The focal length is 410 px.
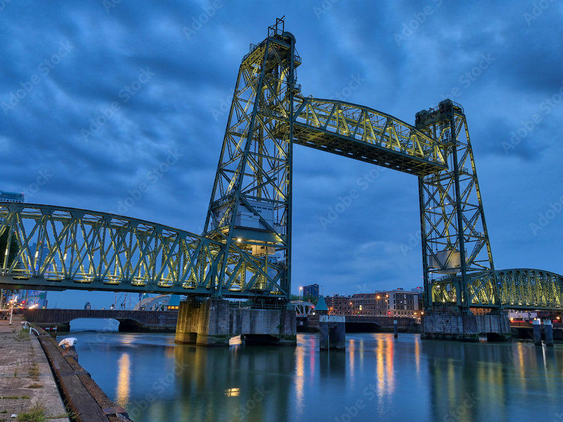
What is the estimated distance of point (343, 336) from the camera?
3600 cm

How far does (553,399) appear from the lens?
1668cm

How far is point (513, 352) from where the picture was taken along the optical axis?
39758 millimetres

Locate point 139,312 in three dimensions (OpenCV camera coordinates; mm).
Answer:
(-26044, 18497, 75872)

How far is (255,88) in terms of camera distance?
42.4m

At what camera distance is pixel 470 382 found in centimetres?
2044

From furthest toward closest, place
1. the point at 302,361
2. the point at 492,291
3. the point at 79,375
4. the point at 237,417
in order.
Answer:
the point at 492,291 > the point at 302,361 > the point at 237,417 > the point at 79,375

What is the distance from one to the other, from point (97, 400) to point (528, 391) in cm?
1814

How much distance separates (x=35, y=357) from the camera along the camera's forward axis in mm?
13078

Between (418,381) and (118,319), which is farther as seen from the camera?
(118,319)

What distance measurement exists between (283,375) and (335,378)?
267 cm

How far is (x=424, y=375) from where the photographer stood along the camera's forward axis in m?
22.7

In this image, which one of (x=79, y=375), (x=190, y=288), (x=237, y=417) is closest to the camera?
(x=79, y=375)

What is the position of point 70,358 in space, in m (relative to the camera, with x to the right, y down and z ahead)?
(-6.91, 4.83, 13.61)

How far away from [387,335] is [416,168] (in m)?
34.6

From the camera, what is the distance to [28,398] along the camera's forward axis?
737 centimetres

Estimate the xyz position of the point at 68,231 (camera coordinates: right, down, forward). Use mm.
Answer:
(-17023, 1658, 33149)

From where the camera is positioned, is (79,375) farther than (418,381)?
No

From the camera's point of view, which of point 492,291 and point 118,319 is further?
point 118,319

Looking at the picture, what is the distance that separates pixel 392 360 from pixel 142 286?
814 inches

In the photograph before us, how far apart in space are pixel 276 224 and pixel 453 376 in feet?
71.5

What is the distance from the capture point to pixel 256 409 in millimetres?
13812

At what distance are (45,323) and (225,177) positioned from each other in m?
44.0
